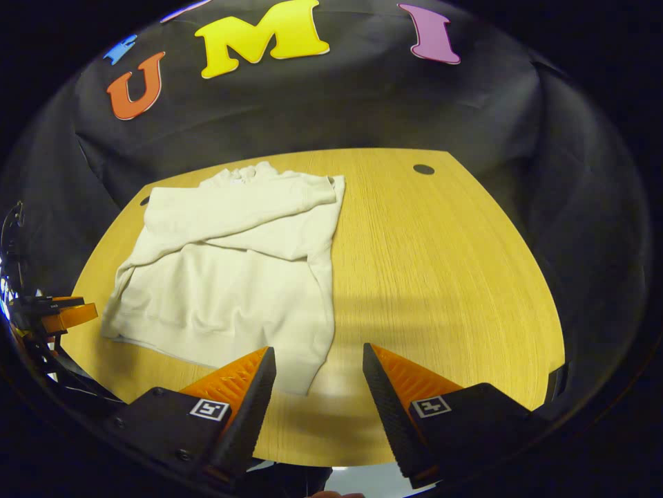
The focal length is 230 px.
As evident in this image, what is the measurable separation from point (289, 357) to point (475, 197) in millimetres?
496

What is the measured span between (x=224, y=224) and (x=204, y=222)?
0.052 meters

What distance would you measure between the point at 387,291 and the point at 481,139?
2.197ft

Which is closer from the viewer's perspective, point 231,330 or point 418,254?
point 231,330

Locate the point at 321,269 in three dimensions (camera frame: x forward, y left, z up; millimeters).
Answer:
(293, 13, -31)

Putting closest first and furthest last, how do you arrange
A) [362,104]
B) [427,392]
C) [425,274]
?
[427,392] < [425,274] < [362,104]

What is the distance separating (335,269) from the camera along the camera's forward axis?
0.307 m

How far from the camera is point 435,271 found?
290 mm

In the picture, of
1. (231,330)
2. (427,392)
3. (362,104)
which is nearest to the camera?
(427,392)

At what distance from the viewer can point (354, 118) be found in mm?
526

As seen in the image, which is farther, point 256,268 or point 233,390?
point 256,268

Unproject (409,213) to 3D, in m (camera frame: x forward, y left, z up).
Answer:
(0.381, -0.142, 0.073)

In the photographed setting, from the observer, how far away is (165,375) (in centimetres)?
19.0

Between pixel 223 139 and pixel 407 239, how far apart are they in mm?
620

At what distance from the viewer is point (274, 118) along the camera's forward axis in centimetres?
51.4

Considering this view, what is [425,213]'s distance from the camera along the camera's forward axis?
0.378 metres

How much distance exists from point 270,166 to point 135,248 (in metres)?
0.406

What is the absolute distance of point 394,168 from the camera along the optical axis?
1.665ft

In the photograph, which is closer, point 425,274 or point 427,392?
point 427,392

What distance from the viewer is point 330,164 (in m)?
0.541

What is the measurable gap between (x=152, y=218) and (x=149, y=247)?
8.0 cm

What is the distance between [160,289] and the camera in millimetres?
277

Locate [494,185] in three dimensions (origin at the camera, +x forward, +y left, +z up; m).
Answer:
(0.615, -0.597, 0.263)
